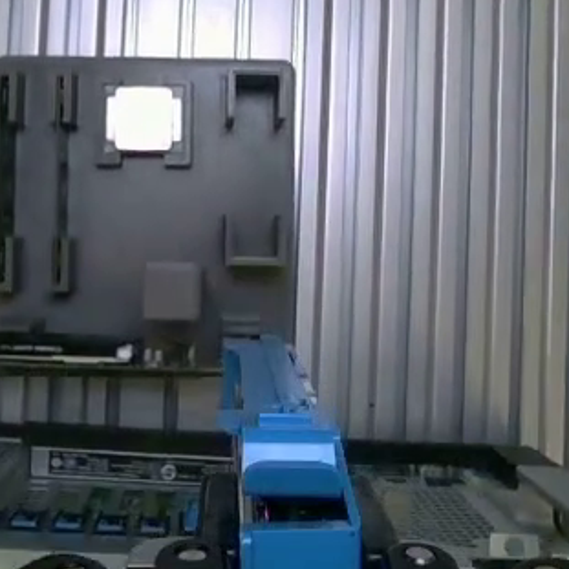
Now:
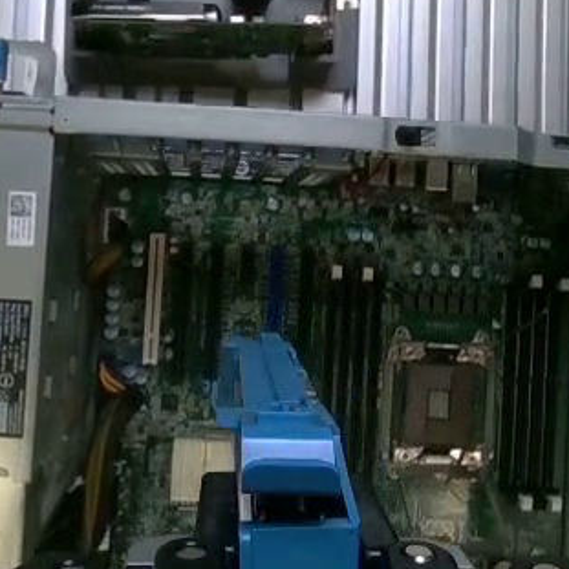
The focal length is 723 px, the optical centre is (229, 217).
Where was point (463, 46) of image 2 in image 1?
[407, 327]
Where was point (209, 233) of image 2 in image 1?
hidden
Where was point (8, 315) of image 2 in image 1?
out of view
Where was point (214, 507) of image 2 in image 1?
on the gripper
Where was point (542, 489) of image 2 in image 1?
out of view
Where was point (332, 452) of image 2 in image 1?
on the gripper
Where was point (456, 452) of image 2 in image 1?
out of view
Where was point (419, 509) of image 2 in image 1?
out of view
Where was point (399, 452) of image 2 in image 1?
out of view
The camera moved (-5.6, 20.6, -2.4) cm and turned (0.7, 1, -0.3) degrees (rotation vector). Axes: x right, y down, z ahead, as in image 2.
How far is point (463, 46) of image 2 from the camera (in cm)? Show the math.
Match in image 1: (407, 327)
Lens distortion: small
Without the rotation = (407, 327) rotated by (-0.7, -1, 0.3) degrees = (393, 336)
Shift in y = 336 − 46 = 290 px
Pixels from centre = 336 − 217 = 119 px
Depth = (focal length × move down − pixels from centre × move ahead) / shift = (723 × 20.6 − 119 × (-2.4)) / 290 = (14893.8 − (-285.6)) / 290 = 15179.4 / 290 = 52.3 cm
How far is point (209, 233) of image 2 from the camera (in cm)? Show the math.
Match in image 1: hidden, so can't triangulate
Estimated depth ≈ 49.0 cm
